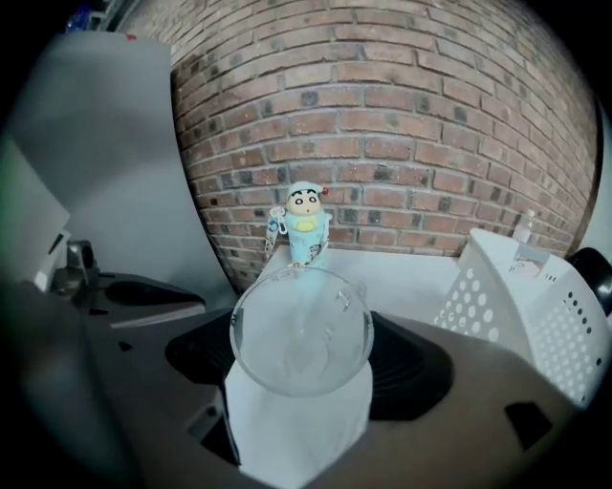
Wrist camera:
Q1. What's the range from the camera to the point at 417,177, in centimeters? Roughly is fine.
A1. approx. 28 cm

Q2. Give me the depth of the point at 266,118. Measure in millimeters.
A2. approx. 288 mm

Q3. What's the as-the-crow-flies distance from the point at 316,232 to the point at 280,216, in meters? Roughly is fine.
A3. approx. 0.08 m

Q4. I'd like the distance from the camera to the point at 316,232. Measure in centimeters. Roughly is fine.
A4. approx. 26 cm

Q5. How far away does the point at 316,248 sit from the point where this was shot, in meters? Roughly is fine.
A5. approx. 0.28 m

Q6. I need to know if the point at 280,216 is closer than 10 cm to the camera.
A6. no

